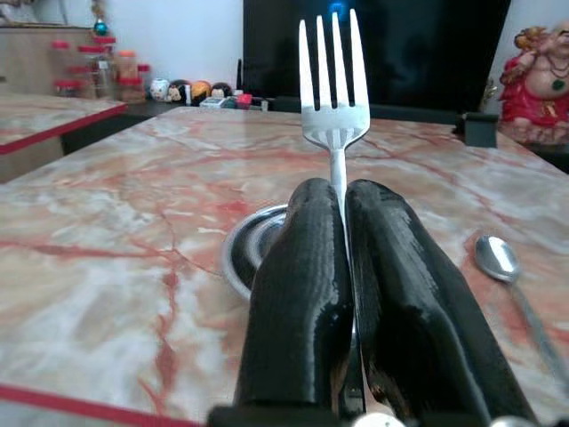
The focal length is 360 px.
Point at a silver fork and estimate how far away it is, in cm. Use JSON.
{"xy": [331, 128], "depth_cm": 12.0}
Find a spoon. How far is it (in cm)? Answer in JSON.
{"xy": [496, 260], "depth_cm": 34.2}
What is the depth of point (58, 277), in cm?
31.8
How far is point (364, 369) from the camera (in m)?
0.07
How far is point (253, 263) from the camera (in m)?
0.29
